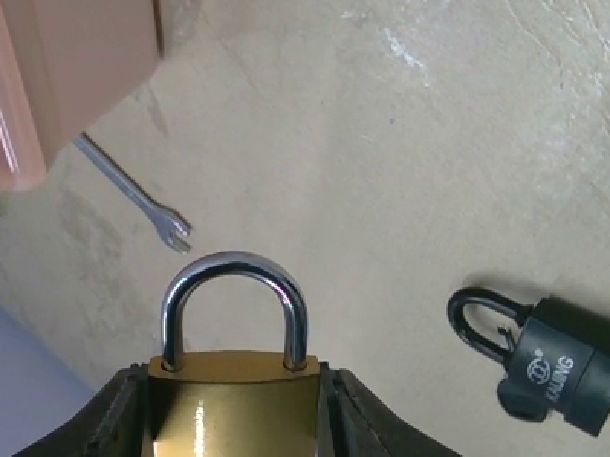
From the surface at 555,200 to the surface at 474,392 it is 5.8 in.
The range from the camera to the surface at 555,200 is 11.5 in.
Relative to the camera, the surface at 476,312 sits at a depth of 14.0 in.
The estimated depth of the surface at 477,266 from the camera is 13.3 in.
